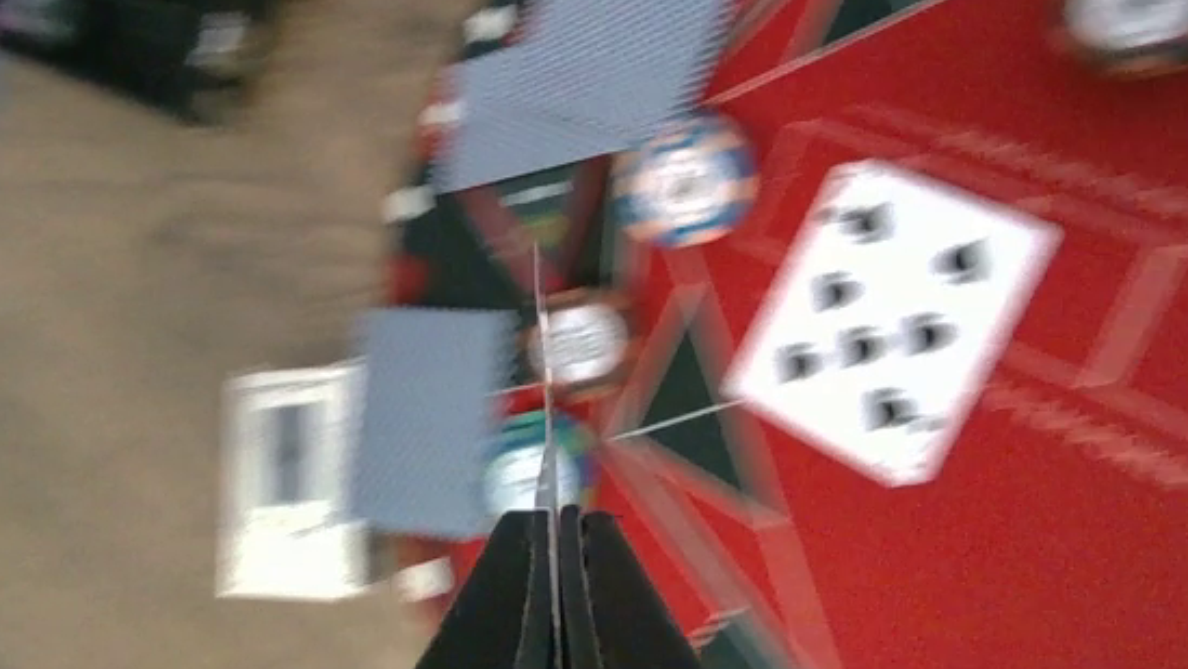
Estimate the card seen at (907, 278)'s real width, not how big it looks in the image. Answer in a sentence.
The card seen at (907, 278) is roughly 6.8 cm across.
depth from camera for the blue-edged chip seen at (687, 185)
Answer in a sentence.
The blue-edged chip seen at (687, 185) lies at roughly 28.4 cm from the camera.
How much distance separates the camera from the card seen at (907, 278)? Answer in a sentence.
The camera is separated from the card seen at (907, 278) by 26.0 cm.
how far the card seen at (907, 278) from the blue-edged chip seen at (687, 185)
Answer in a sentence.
A string stretched from the card seen at (907, 278) to the blue-edged chip seen at (687, 185) would measure 7.5 cm.
